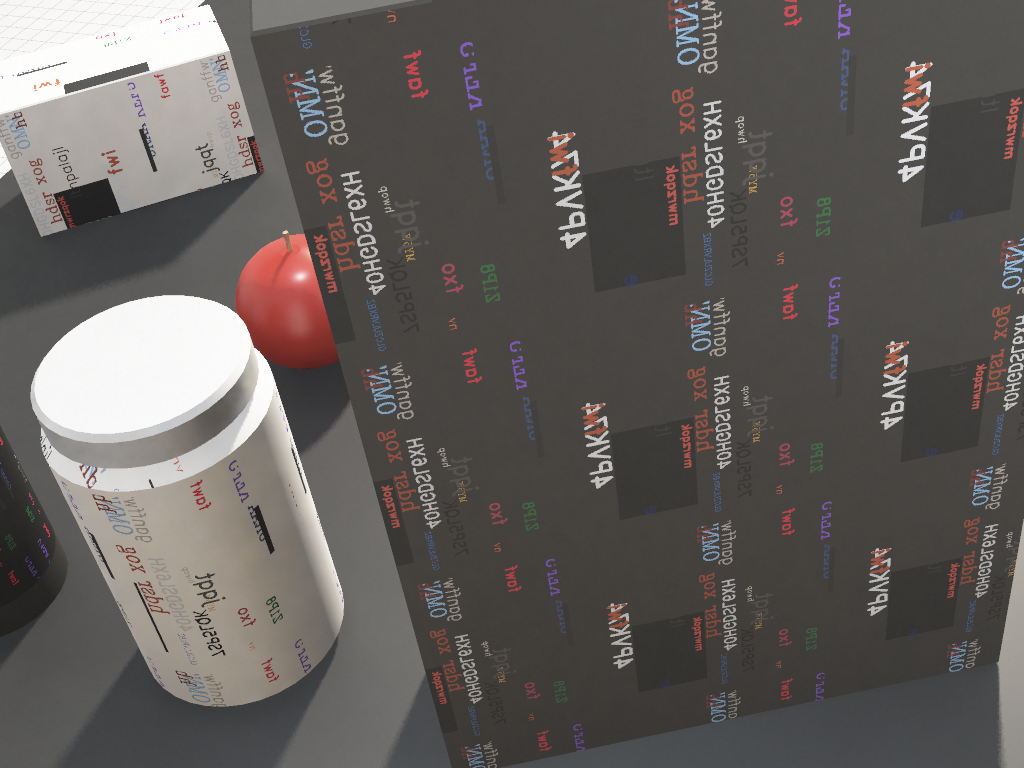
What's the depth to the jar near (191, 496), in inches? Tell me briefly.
17.0 in.
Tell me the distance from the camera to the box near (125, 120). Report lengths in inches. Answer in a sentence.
Its depth is about 29.1 in.
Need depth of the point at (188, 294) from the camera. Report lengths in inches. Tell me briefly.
27.8 in from the camera.
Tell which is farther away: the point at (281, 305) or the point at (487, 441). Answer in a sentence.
My answer is the point at (281, 305).
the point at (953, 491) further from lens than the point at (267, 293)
Nope
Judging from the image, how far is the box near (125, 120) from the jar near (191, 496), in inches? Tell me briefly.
roughly 14.6 in
